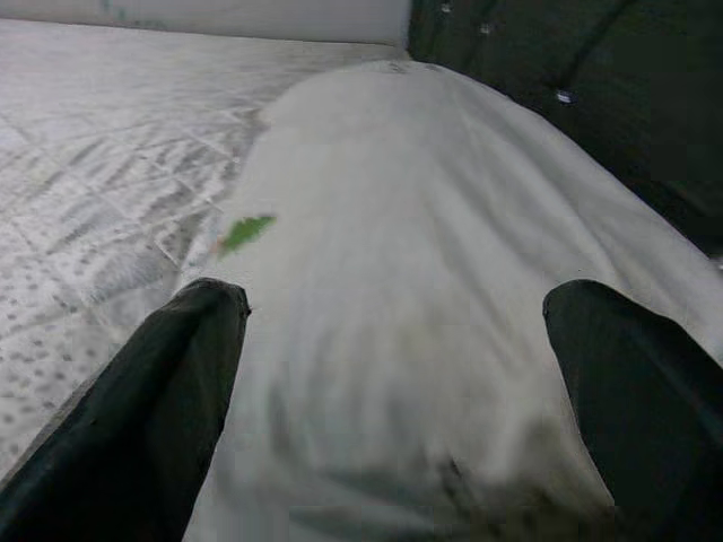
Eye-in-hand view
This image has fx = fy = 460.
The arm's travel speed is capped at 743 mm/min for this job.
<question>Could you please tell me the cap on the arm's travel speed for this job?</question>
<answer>743 mm/min</answer>
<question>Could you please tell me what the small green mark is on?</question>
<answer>The small green mark is on the large white fabric item, near its left edge.</answer>
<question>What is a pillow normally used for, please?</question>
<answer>Resting the head while sleeping.</answer>
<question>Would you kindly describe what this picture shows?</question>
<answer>Two dark gripper fingers reach over a large, stained white fabric item that looks like a pillow, lying on a pale patterned surface beside a dark panel.</answer>
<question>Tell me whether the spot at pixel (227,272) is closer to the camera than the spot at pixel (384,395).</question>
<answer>No.</answer>
